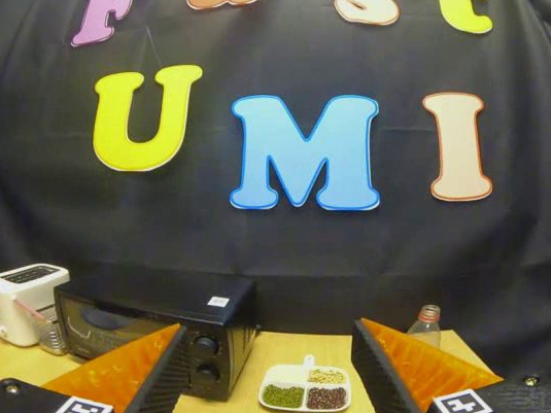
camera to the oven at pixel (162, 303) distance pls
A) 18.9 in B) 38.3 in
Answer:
A
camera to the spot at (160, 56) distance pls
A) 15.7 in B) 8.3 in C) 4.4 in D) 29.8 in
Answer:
D
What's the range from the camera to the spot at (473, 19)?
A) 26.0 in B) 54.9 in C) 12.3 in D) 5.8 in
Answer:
A
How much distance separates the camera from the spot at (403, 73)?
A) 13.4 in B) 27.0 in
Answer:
B
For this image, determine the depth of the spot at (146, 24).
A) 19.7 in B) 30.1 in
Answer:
B
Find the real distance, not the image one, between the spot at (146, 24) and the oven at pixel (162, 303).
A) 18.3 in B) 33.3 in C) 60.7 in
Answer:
B
